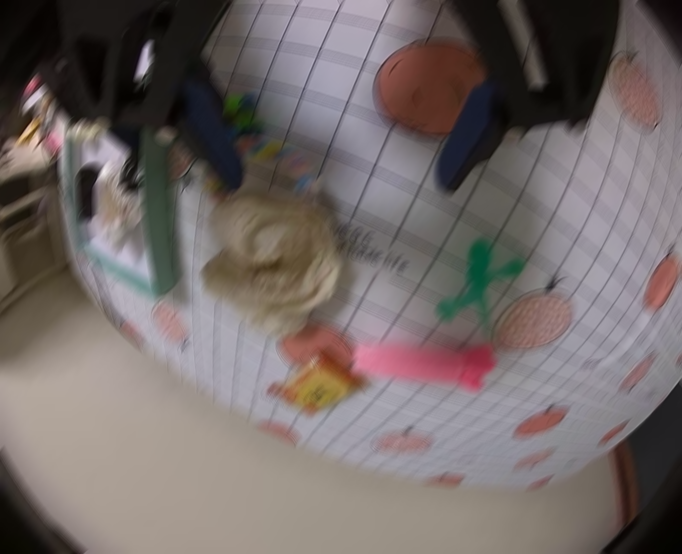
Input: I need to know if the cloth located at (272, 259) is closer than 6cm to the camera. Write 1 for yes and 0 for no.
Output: 0
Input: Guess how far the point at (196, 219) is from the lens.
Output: around 19.4cm
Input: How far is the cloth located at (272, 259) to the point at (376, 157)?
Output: around 8.2cm
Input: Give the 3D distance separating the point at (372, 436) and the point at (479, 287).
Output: around 23.4cm
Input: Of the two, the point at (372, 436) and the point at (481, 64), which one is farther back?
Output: the point at (372, 436)
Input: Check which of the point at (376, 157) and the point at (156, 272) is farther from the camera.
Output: the point at (156, 272)
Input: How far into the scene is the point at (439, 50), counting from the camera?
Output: around 10.6cm
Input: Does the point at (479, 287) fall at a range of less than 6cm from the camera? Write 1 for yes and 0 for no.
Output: 0
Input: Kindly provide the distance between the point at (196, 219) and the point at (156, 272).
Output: around 6.7cm
